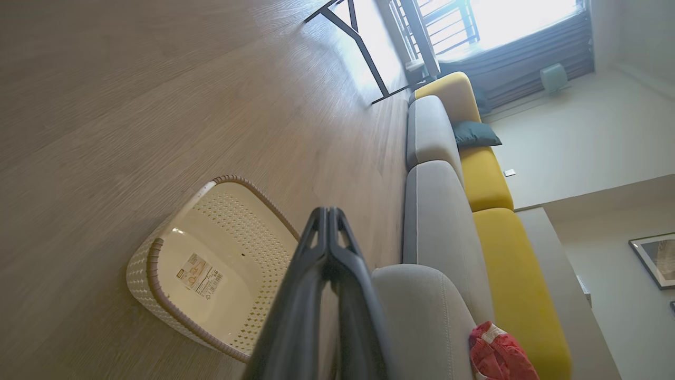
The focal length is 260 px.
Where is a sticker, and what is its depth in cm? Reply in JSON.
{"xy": [200, 277], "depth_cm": 48.2}
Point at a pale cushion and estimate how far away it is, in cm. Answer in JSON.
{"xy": [441, 241], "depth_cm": 125.0}
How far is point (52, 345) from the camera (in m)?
0.304
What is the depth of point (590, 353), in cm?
116.7
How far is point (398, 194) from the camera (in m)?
1.652
